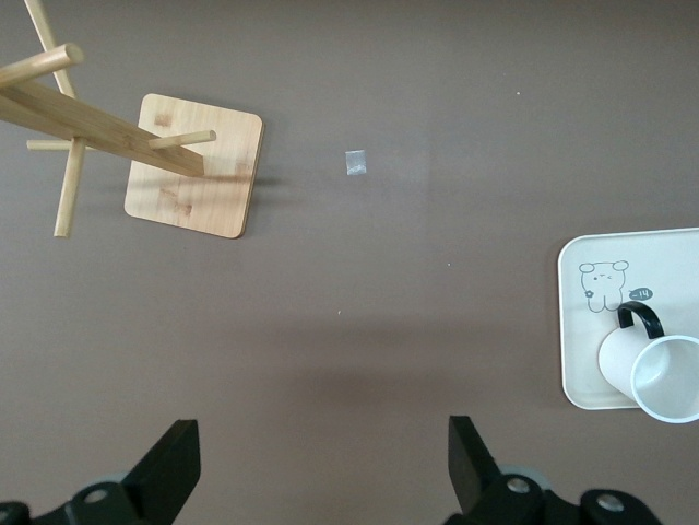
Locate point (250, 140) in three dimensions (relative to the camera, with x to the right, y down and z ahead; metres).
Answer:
(-0.131, -0.162, 0.542)

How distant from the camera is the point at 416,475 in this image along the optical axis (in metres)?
0.557

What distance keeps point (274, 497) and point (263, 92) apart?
53.9 cm

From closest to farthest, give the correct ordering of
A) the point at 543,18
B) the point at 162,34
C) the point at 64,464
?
the point at 543,18, the point at 162,34, the point at 64,464

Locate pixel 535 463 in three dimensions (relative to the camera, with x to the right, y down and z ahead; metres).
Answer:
(0.238, 0.255, 0.546)

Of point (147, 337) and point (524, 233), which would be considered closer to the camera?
point (524, 233)

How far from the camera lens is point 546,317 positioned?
534mm

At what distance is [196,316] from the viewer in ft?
1.859

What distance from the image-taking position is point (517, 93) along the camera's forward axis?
520 mm

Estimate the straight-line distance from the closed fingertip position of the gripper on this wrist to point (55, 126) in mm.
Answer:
294

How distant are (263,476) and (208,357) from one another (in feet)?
0.588

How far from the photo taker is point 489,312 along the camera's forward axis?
538 millimetres

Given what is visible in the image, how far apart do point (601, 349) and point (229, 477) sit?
1.696 ft

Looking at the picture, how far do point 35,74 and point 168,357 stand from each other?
0.419 meters

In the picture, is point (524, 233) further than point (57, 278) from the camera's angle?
No

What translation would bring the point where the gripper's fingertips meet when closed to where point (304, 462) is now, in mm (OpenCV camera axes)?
(-55, 200, 403)

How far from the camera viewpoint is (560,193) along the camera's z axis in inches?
20.60

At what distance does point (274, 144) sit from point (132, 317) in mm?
303

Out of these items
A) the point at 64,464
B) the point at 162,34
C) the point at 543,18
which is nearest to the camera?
the point at 543,18

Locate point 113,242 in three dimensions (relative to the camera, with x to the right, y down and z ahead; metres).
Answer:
(-0.325, -0.034, 0.570)

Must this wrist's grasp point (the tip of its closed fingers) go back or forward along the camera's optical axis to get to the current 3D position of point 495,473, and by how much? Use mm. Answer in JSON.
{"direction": "back", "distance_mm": 49}

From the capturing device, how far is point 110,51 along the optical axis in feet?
1.816

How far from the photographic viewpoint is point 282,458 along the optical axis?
0.569m

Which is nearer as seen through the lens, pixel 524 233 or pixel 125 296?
pixel 524 233

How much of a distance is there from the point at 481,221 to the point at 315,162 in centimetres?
22.4

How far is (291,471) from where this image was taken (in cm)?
56.9

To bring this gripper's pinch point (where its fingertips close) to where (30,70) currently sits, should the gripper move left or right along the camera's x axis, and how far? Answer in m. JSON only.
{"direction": "left", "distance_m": 0.164}
